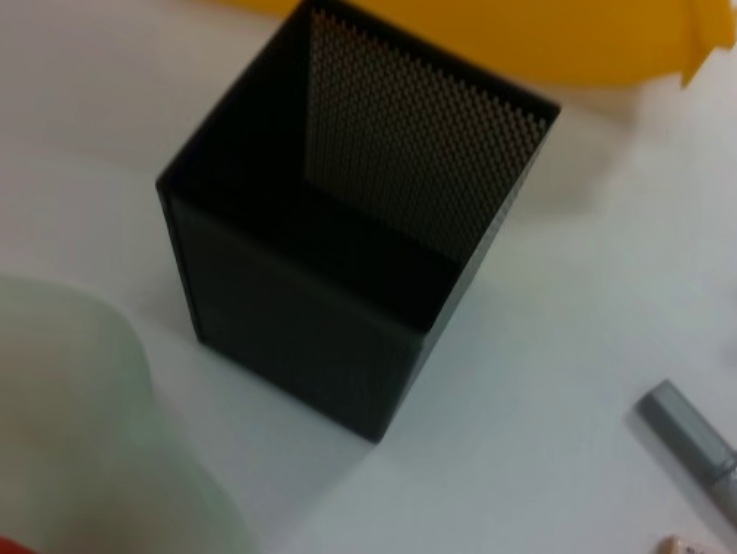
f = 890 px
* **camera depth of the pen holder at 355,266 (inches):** 12.4
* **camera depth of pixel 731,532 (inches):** 11.7
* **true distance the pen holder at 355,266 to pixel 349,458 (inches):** 2.6
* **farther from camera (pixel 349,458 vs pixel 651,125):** pixel 651,125
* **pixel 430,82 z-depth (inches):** 9.5
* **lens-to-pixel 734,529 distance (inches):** 11.7
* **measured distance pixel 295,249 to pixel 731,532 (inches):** 6.7
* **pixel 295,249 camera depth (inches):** 12.5
